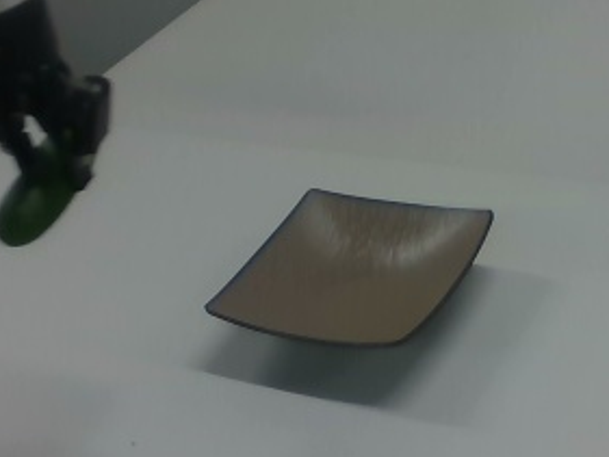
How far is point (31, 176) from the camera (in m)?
1.041
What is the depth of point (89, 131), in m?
0.966
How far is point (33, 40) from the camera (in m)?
0.920
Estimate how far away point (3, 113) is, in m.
0.980
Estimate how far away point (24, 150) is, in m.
1.028
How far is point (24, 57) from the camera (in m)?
0.922
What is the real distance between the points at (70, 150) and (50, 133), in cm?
2.2
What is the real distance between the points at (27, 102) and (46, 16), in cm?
6.7
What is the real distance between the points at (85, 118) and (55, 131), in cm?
3.2
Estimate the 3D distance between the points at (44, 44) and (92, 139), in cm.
8.1
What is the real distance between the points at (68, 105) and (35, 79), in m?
0.045
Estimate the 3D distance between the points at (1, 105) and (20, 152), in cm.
6.0
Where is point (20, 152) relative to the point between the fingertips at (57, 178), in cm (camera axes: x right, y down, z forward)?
-2.5, -2.0, -1.6
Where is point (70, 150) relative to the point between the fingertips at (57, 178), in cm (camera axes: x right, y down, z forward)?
2.1, -1.9, -4.9
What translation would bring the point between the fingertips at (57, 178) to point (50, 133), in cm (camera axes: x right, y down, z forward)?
1.0, -3.2, -6.3
